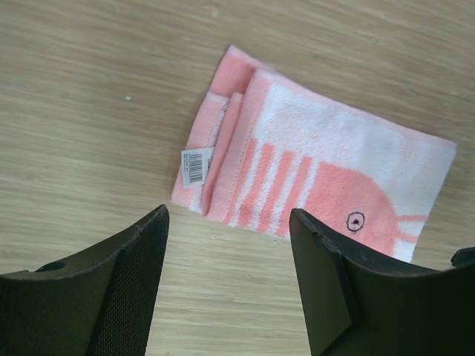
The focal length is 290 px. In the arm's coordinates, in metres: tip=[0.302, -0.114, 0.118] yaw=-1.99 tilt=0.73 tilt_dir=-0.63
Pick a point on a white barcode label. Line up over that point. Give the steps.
White barcode label: pixel (195, 159)
Spot straight below the gripper: (211, 183)
Error right in the image ≈ -0.012 m
Error up in the image ≈ 0.020 m
Image right, in the arm's axes = (cos(yaw), sin(yaw)) = (cos(-1.99), sin(-1.99)) = (-0.407, -0.913)
Image up, in the arm's axes = (-sin(yaw), cos(yaw)) = (0.913, -0.407)
Move = error right × image right + error up × image up = -0.012 × (-0.407, -0.913) + 0.020 × (0.913, -0.407) = (0.023, 0.003) m
Target = tip + move = (0.302, -0.114) + (0.023, 0.003) = (0.325, -0.111) m
Length of the move = √(0.023² + 0.003²) = 0.023 m
Already lined up (within 0.02 m)? 0.023 ≥ 0.02, so no
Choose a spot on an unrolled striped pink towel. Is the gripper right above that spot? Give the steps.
Unrolled striped pink towel: pixel (367, 173)
Spot straight below the gripper: (211, 183)
Error right in the image ≈ 0.143 m
Error up in the image ≈ 0.003 m
Image right, in the arm's axes = (cos(yaw), sin(yaw)) = (cos(-1.99), sin(-1.99)) = (-0.407, -0.913)
Image up, in the arm's axes = (-sin(yaw), cos(yaw)) = (0.913, -0.407)
Move = error right × image right + error up × image up = 0.143 × (-0.407, -0.913) + 0.003 × (0.913, -0.407) = (-0.055, -0.132) m
Target = tip + move = (0.302, -0.114) + (-0.055, -0.132) = (0.247, -0.246) m
Length of the move = √((-0.055)² + (-0.132)²) = 0.143 m
Lined up (within 0.02 m)? 0.143 ≥ 0.02, so no
